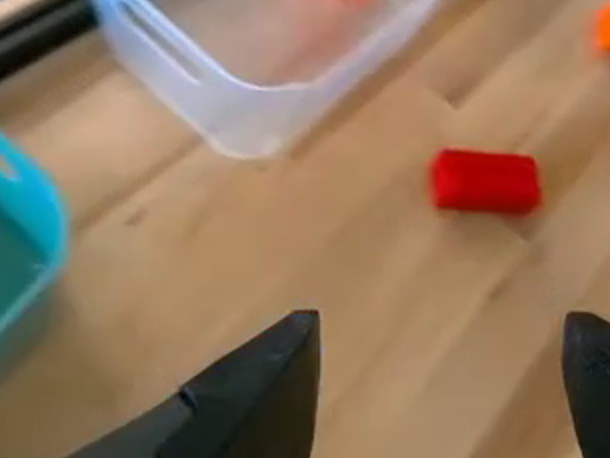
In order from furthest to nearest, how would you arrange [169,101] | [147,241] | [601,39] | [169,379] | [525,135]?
[601,39]
[525,135]
[169,101]
[147,241]
[169,379]

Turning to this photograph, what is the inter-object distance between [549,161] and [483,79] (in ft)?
0.243

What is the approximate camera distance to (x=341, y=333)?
1.136ft

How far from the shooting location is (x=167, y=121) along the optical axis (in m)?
0.383

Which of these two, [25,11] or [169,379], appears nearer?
[169,379]

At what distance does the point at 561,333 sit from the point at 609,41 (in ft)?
0.803

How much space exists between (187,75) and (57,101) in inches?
3.32

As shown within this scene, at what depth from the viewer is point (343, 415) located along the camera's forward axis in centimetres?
32.8

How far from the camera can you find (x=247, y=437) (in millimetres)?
66

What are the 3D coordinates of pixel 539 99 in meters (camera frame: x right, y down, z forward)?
(0.166, -0.093, 0.443)

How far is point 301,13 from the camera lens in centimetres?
43.3

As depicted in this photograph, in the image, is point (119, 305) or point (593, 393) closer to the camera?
point (593, 393)

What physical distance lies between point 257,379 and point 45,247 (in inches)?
10.68

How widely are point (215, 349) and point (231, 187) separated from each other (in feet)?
0.303

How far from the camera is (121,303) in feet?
1.097

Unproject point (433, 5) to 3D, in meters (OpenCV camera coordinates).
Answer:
(0.093, -0.162, 0.460)

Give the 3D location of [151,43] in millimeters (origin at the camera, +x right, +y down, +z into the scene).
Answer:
(-77, -95, 344)

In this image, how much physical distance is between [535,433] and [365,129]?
206 mm

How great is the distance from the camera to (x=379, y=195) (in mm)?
386

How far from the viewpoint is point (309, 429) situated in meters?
0.096

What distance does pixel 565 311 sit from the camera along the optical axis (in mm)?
375

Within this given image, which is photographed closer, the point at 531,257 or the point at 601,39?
the point at 531,257

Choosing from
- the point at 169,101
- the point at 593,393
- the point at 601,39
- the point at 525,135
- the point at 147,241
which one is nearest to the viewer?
the point at 593,393
